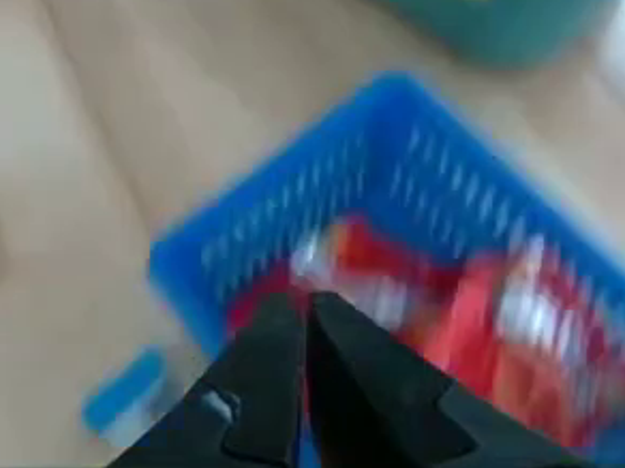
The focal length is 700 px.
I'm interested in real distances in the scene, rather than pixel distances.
> Between point (x=238, y=253) and point (x=189, y=372), what's the distance? No need to be exact. Tell me briefly.
Approximately 51 millimetres.
> Need the closer of point (x=238, y=253) and point (x=251, y=325) to the camera. Tell me briefly.
Point (x=251, y=325), by the look of it.
> Pick the farther one: point (x=343, y=165) or point (x=474, y=110). Answer in a sentence.
Point (x=474, y=110) is further.
> What depth does the camera see point (x=189, y=372) at? No need to be exact. Tell me briefly.
257 millimetres, roughly.
> I want to know how far point (x=13, y=351) is from the camera. No need to be exact. Answer in a sentence.
Point (x=13, y=351) sits about 256 millimetres away.
> How far is point (x=13, y=165) from where the picture was taken? No need to be exact. Answer in a sentence.
That's 286 millimetres.
